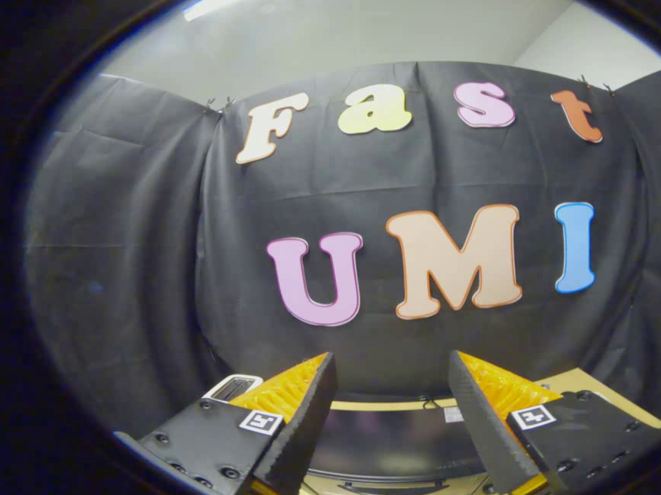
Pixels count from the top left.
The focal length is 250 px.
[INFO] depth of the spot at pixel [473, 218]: 55.9cm
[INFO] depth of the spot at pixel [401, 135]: 62.1cm
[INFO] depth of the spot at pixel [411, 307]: 61.6cm
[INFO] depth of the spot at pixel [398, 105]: 62.2cm
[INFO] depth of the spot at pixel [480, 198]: 55.5cm
